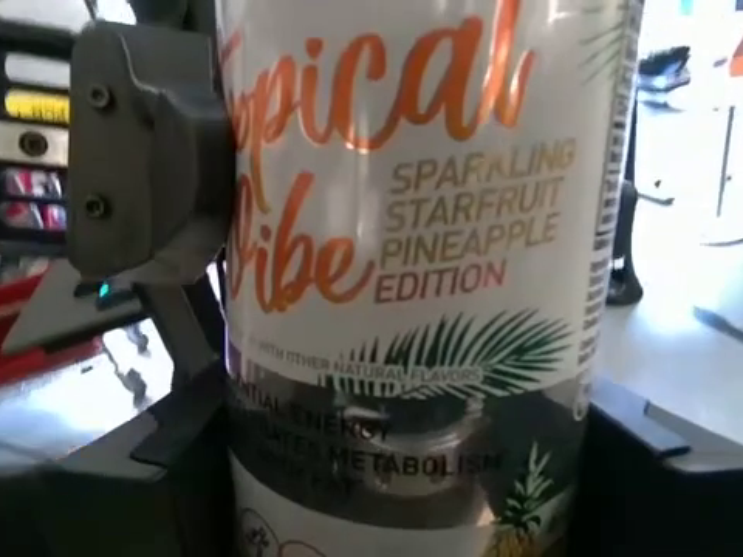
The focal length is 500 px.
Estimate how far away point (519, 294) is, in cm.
5.9
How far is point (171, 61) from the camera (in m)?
0.109
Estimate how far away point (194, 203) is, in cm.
7.4
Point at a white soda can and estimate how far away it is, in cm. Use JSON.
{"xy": [429, 110], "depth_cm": 5.4}
